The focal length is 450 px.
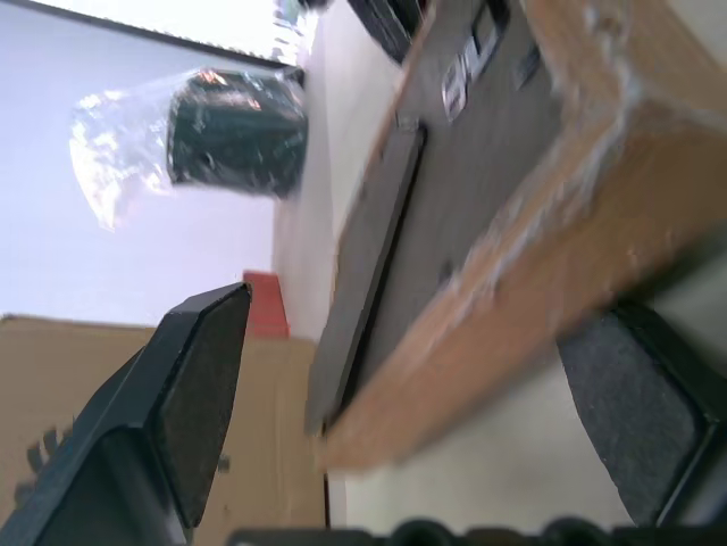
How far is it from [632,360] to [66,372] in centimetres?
27.1

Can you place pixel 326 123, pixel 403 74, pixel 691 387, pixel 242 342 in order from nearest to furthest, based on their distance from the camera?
pixel 691 387
pixel 242 342
pixel 403 74
pixel 326 123

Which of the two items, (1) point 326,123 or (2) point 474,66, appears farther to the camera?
(1) point 326,123

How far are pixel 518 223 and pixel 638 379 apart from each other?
0.031 m

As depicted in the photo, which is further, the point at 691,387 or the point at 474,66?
the point at 474,66

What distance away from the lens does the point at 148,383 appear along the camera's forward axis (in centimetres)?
6.3

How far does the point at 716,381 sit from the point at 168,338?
0.081 metres

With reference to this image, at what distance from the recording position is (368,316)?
14.7 cm

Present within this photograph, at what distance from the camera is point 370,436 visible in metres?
0.129

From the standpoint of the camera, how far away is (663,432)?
0.064 meters

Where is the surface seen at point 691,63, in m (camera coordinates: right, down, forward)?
(0.051, -0.033, 0.069)

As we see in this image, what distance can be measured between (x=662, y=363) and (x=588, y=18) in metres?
0.054

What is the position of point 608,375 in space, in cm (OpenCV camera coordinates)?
(4.2, 1.7, 7.5)

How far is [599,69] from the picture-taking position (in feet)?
0.209

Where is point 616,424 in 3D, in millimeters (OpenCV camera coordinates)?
(42, 25, 74)

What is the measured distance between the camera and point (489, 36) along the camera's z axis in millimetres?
112

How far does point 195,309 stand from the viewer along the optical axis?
7.9cm

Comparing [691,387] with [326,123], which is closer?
[691,387]

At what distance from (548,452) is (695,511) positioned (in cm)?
3.4

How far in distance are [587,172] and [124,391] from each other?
71 mm

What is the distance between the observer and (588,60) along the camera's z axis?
66mm

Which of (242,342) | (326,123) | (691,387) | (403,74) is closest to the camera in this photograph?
(691,387)

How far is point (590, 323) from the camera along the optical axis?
0.266 feet
